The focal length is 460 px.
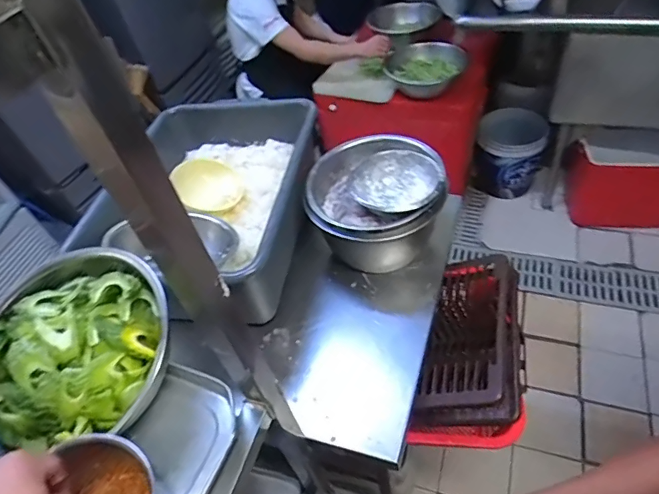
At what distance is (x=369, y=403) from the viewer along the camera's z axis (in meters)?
0.749

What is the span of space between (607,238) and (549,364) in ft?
2.350

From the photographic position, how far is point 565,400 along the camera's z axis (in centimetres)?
146.2

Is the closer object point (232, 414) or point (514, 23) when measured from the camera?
point (232, 414)

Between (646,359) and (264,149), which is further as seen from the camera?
(646,359)

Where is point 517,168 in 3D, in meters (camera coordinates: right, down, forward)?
(0.799, -0.334, 1.944)

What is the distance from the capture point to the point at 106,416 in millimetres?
502

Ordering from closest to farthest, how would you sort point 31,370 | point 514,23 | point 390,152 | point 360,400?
point 31,370 → point 360,400 → point 390,152 → point 514,23

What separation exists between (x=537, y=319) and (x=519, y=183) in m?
0.668

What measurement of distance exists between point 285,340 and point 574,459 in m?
1.073

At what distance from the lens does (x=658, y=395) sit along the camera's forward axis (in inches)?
56.40

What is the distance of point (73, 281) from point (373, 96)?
1.465 metres

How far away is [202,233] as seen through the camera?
94.5 centimetres

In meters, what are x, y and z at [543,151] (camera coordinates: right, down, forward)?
(0.862, -0.382, 1.831)

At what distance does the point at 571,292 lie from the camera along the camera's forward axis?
1.733 m

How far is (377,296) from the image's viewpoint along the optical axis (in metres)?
0.909

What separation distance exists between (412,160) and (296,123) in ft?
1.000

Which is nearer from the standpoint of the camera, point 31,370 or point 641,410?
point 31,370

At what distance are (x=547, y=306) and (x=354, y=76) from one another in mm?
1136

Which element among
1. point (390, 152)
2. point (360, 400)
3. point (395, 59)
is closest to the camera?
point (360, 400)

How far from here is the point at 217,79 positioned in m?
2.523

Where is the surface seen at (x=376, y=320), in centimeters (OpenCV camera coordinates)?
(8.7, 13.3, 84.4)

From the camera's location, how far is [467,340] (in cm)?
94.2
